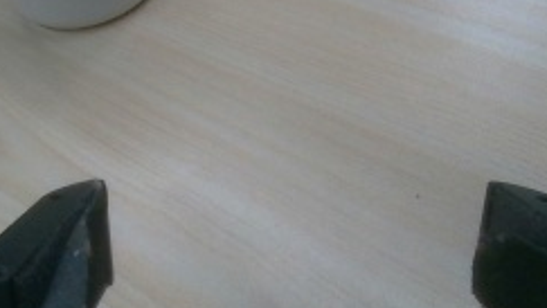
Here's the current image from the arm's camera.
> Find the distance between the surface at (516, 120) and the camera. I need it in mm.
164 mm
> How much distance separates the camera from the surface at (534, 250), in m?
0.081 m
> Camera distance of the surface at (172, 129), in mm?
173 mm
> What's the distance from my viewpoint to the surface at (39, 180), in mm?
165 mm
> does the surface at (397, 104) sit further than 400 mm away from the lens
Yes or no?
No
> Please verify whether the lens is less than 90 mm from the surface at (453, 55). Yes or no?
No
